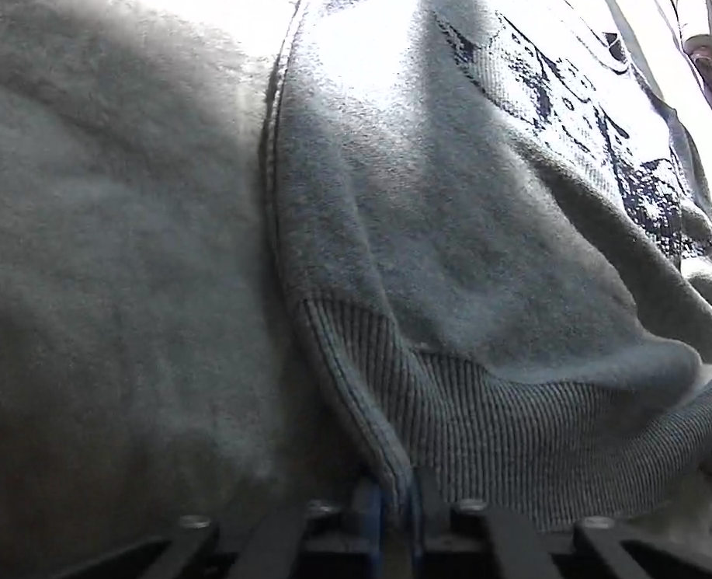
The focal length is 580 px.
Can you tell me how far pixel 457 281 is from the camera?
0.720ft

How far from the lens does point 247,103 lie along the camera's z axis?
7.79 inches

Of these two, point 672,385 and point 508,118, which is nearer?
point 672,385

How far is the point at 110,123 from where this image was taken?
161mm

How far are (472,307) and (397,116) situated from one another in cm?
8.8

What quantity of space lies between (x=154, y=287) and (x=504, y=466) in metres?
0.119

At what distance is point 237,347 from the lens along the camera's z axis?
0.513 ft

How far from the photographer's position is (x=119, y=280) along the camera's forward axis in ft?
0.469

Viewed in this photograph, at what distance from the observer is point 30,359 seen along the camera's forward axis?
0.121 meters

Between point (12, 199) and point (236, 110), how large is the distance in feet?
0.284

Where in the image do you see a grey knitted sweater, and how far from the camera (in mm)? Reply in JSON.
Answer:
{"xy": [476, 198], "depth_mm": 249}

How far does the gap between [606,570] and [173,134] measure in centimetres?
16.5

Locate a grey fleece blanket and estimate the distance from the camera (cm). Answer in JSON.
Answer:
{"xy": [10, 183], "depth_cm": 13.4}

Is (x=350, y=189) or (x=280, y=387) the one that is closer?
(x=280, y=387)

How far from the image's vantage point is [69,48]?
16.1 cm

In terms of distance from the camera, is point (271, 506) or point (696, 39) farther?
point (696, 39)

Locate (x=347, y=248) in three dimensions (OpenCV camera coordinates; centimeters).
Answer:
(-0.3, -1.3, 17.8)

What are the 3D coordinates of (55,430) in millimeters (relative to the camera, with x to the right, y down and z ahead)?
(-70, 31, 119)

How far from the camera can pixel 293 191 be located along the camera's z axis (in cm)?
18.0
